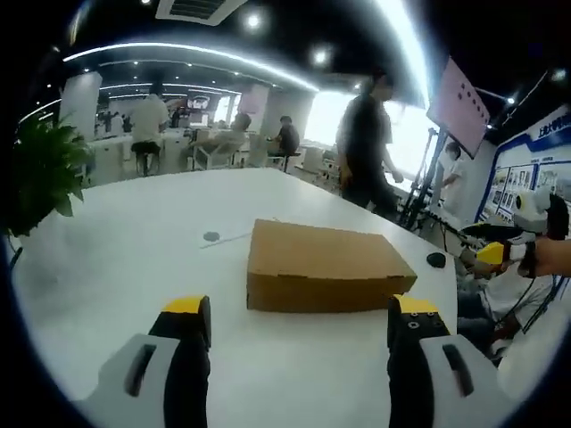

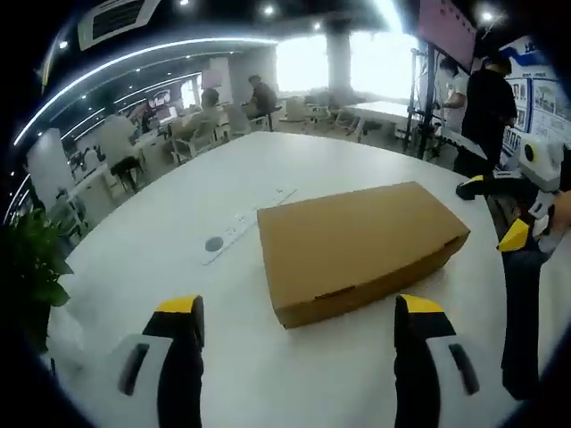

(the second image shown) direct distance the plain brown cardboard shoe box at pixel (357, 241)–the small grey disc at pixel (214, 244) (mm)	277
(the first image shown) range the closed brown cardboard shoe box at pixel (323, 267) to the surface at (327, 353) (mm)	136
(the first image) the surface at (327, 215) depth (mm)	709
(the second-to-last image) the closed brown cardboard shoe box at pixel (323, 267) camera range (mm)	272
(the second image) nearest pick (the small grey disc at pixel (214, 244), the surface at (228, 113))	small grey disc at pixel (214, 244)
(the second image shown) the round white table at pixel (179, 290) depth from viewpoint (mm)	269
